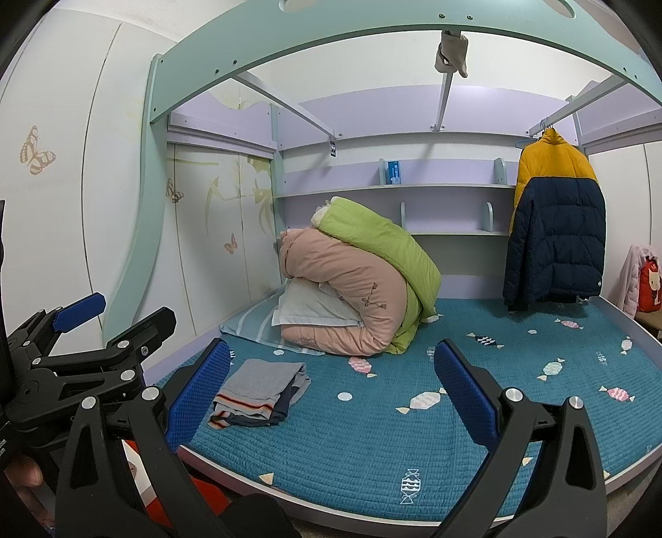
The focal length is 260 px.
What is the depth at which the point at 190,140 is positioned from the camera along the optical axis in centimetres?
92.2

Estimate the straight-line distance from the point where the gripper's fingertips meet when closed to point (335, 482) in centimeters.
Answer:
57.6

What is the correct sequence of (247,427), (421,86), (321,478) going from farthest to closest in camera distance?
(421,86) → (247,427) → (321,478)

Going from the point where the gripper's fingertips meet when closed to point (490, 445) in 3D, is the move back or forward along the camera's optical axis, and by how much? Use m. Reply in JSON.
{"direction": "back", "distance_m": 0.070}

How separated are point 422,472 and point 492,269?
1183mm

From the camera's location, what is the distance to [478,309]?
120.6 cm

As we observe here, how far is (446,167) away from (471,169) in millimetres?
143

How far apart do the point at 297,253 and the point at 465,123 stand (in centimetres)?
112.9

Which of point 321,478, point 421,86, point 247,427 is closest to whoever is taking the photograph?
point 321,478

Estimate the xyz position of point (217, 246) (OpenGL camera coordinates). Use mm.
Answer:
(-551, 103, -1187)

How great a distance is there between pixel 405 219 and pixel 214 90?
48.67 inches

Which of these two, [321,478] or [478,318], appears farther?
[478,318]

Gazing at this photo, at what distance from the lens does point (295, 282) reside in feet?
3.78

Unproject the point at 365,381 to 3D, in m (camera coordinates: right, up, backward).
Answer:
(0.124, -0.398, -0.851)

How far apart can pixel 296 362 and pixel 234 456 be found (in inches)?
19.51

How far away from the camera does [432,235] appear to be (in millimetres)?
1355

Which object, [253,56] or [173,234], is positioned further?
[173,234]

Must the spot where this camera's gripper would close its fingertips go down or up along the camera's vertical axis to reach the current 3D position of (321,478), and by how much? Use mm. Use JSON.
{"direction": "down", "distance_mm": 471}

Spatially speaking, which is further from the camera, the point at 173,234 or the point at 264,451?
the point at 173,234

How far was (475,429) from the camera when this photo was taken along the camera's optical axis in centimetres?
7.2

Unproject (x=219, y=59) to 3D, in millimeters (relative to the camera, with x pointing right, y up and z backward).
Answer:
(-336, 633, -540)

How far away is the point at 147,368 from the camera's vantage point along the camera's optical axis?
775 millimetres

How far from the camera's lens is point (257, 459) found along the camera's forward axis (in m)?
0.53

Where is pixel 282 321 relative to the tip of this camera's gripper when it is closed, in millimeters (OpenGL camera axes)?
(-202, -189, -937)

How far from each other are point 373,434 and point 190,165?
4.063 feet

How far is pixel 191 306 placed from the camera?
1.03 m

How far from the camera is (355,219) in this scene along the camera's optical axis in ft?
3.68
